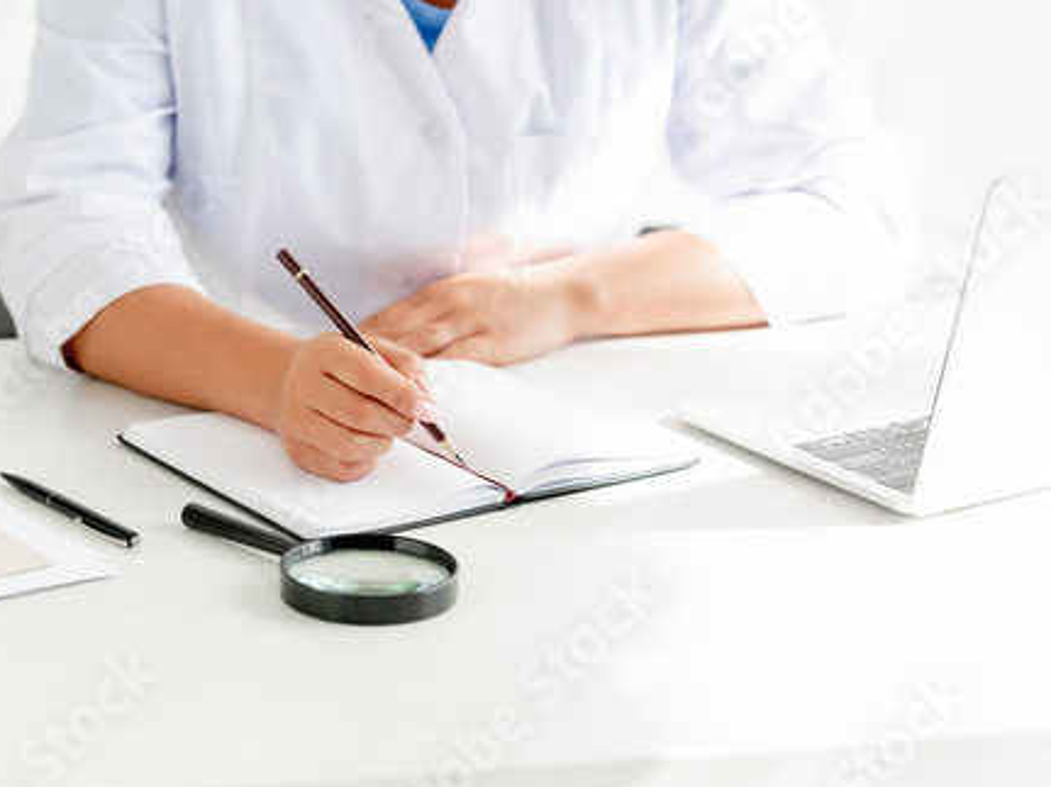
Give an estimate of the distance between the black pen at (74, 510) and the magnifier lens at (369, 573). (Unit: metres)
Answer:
around 0.2 m
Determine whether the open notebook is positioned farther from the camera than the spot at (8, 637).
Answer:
yes
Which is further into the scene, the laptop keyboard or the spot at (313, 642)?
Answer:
the laptop keyboard
